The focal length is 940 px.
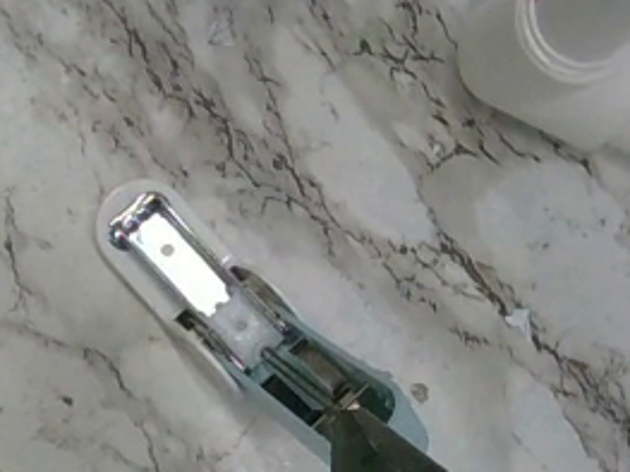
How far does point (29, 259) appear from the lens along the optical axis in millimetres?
258

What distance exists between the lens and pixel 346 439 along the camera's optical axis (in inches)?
5.47

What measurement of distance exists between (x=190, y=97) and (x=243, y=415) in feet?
0.307

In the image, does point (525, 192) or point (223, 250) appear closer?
point (223, 250)

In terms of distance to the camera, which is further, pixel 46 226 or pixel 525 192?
pixel 525 192

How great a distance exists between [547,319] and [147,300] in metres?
0.120

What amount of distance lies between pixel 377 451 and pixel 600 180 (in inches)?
8.00

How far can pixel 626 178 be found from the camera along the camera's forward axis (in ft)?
1.002

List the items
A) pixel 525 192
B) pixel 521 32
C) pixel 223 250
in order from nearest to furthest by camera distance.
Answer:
pixel 521 32
pixel 223 250
pixel 525 192

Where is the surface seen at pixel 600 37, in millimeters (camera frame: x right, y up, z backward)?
(66, 46, -235)

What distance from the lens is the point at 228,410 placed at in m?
0.266

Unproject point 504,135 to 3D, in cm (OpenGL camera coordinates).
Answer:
(5.6, 3.0, -29.7)

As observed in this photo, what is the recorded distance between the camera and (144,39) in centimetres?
27.4

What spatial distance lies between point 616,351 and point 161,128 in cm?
15.2

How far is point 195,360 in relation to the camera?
266mm

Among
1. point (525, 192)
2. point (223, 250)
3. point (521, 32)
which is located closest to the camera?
point (521, 32)

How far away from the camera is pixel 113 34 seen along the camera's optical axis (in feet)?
0.892

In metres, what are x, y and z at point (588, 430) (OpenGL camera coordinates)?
(0.081, -0.059, -0.292)

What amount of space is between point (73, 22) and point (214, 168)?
59 millimetres

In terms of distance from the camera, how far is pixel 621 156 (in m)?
0.306

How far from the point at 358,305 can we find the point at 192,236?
0.053 m

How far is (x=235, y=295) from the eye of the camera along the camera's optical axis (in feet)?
0.844
